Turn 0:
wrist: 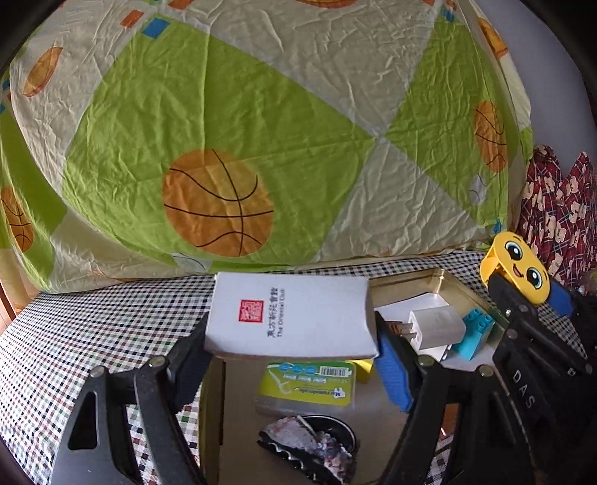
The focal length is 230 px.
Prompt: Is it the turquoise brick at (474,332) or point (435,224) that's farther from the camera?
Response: point (435,224)

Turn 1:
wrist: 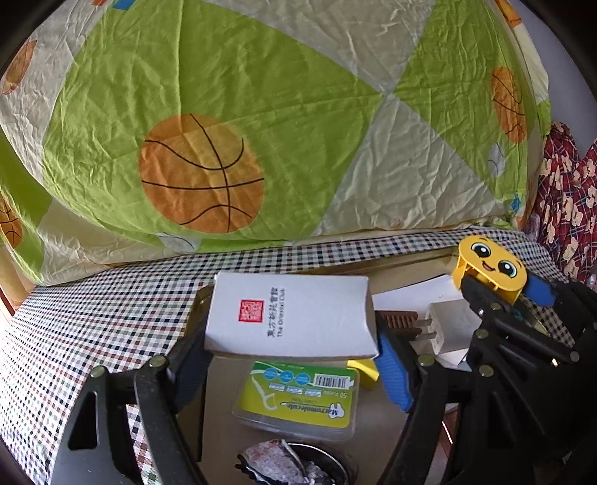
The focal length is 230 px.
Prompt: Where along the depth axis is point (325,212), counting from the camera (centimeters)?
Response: 29.1 centimeters

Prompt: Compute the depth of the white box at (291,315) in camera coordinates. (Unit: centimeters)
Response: 9.7 centimeters

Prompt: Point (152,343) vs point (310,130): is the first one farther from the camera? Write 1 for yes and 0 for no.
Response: 0

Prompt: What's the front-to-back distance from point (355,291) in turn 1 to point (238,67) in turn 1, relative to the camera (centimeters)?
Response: 8.0 centimeters

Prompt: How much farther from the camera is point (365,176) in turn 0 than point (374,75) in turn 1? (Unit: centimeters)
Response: 10.9 centimeters

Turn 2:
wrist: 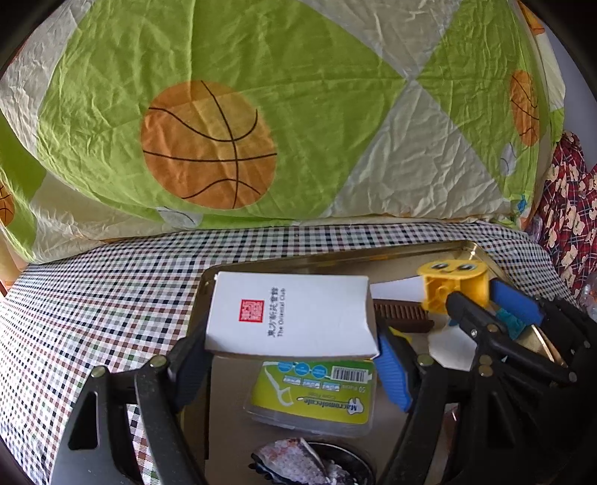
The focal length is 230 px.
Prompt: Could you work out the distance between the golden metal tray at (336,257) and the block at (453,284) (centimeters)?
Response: 10.2 centimeters

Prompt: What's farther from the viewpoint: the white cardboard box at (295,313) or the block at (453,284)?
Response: the block

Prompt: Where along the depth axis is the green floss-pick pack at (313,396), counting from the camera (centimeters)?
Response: 11.5 centimeters

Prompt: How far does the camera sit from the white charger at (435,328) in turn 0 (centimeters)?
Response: 16.0 centimeters

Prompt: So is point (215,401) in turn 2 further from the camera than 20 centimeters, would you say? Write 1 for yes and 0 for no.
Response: 0

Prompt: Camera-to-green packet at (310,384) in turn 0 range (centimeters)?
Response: 15.6 centimeters

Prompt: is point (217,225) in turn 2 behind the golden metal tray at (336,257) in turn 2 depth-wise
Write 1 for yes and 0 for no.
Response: 1

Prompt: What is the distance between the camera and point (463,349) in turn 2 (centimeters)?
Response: 13.7 centimeters

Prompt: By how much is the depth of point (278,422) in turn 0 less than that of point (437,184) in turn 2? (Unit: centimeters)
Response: 14.6 centimeters

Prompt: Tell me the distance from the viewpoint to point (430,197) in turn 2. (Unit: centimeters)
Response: 28.6 centimeters

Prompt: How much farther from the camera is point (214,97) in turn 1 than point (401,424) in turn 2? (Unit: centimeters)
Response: 8.4 centimeters

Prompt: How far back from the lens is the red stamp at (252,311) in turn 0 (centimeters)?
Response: 9.9 centimeters

